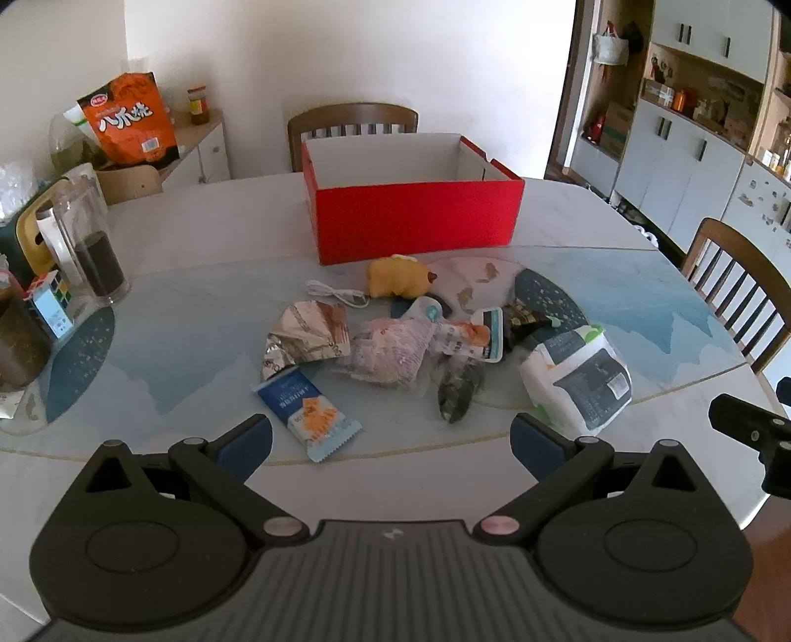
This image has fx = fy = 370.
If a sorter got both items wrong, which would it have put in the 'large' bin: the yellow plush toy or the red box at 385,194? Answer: the yellow plush toy
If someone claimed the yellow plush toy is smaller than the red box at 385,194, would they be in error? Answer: no
